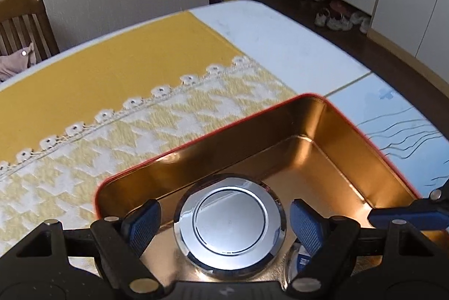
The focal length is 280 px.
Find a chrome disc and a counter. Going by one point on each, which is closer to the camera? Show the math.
Chrome disc: pixel (230, 221), depth ~ 17.8 cm
Counter: pixel (265, 39), depth ~ 37.5 cm
Comparison: 17.8 < 37.5
Closer: chrome disc
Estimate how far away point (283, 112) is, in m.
0.21
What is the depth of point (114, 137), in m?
0.26
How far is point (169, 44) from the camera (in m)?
0.36
